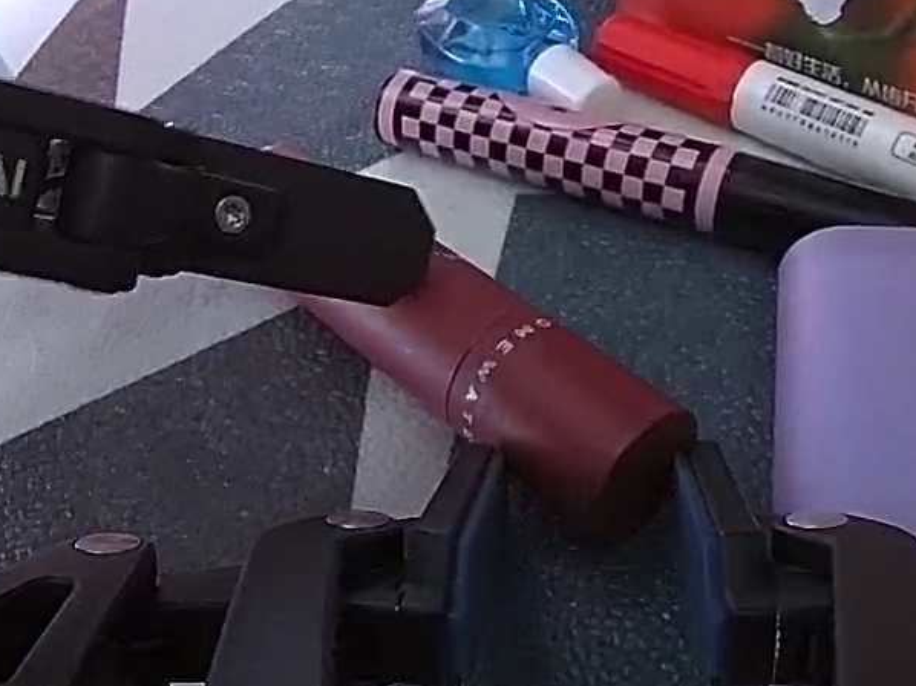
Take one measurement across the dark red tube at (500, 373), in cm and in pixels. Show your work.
Actual size ≈ 2.0 cm
Opposite edges: (454, 430), (547, 317)
Size in the image = √((547 − 454)² + (430 − 317)²) = 146 px
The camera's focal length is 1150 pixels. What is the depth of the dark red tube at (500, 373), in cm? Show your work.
Distance from the camera = focal length × actual size / size in the image = 1150 × 2.0 / 146 = 15.8 cm
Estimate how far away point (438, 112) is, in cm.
23.4
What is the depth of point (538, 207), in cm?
22.8
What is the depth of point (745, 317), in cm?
20.1
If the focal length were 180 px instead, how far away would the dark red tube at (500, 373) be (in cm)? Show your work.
Distance from the camera = focal length × actual size / size in the image = 180 × 2.0 / 146 = 2.5 cm
